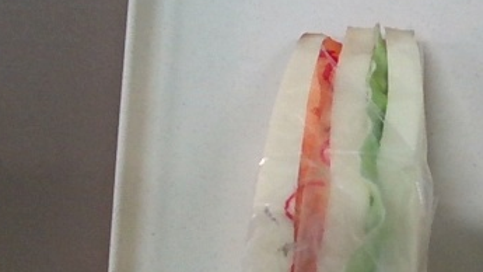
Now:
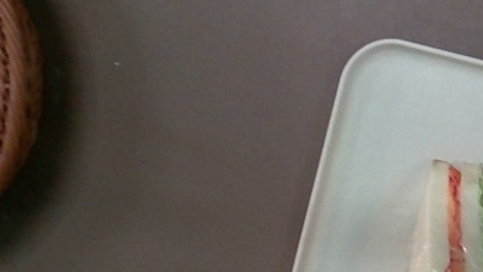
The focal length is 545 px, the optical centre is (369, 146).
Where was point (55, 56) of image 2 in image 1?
out of view
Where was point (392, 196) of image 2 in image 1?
[249, 117]
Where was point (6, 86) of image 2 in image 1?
out of view
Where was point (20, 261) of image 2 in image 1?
out of view
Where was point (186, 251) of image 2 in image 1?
out of view
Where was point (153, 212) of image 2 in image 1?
out of view
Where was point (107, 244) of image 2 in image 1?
out of view
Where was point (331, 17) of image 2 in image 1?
out of view
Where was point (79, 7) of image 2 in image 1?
out of view
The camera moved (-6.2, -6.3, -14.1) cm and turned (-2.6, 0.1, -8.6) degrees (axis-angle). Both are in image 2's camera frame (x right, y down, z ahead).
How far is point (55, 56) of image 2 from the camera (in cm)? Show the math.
Match in image 1: out of view, so can't triangulate
Depth by eye ≈ 40.7 cm
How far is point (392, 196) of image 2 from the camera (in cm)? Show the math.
Match in image 1: (249, 117)
Lens distortion: small
With the camera's turn undone = (249, 117) rotated by (2.6, -0.1, 8.6) degrees = (255, 74)
Shift in x = 255 - 392 = -137 px
Pixels from centre = 255 - 369 = -114 px
Depth = (focal length × move right - pixels from centre × move ahead) / shift = (545 × (-6.2) - (-114) × (-14.1)) / (-137) = (-3379 - 1607.4) / (-137) = -4986.4 / (-137) = 36.4 cm
